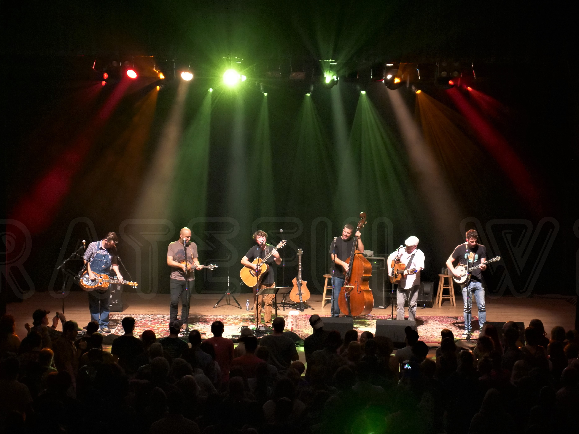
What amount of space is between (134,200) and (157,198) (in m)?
0.51

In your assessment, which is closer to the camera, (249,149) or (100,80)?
(100,80)

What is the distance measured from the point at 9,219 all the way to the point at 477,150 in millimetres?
10594

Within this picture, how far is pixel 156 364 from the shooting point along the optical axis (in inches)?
198

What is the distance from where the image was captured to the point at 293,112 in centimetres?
1451

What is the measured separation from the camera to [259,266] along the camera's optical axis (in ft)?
35.5

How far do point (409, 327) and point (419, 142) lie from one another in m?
8.70

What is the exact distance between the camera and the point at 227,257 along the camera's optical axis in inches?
576

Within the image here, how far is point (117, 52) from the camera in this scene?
9429 millimetres

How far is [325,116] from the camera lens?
1451 centimetres

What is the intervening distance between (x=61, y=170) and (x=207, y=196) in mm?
3278

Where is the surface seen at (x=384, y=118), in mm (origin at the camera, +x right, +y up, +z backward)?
(2200, 2271, -14456)

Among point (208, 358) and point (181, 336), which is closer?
point (208, 358)

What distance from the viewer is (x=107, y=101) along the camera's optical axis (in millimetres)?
14057

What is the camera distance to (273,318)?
11733 mm

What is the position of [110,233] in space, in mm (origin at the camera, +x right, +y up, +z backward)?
(-2977, -277, -10506)

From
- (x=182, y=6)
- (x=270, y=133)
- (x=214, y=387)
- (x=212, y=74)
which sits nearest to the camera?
(x=214, y=387)

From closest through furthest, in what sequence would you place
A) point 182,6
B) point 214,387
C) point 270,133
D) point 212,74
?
point 214,387 → point 182,6 → point 212,74 → point 270,133

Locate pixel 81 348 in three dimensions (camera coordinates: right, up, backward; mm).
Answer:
(-2155, -1366, -6542)

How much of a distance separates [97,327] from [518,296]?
10620 millimetres

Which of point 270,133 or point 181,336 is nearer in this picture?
point 181,336

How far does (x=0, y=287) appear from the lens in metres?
9.82

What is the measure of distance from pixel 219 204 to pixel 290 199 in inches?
65.4
